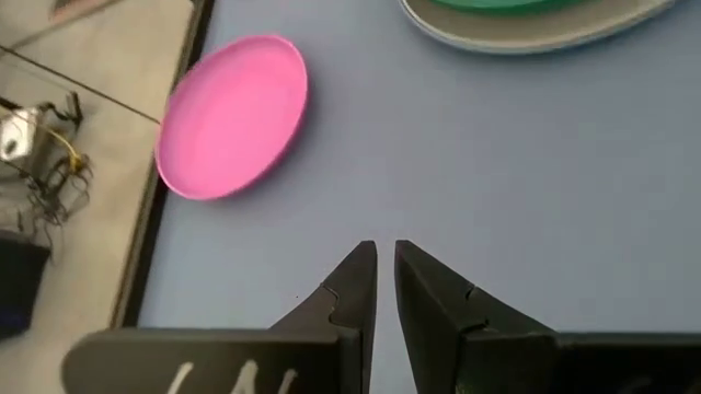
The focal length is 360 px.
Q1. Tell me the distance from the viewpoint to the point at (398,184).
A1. 28.8 centimeters

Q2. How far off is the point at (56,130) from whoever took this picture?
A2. 233.5 centimeters

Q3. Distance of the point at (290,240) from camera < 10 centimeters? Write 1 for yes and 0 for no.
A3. 0

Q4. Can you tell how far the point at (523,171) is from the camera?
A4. 25.1 centimeters

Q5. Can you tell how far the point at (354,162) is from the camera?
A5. 31.3 centimeters

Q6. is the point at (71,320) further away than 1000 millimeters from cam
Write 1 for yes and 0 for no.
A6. 1

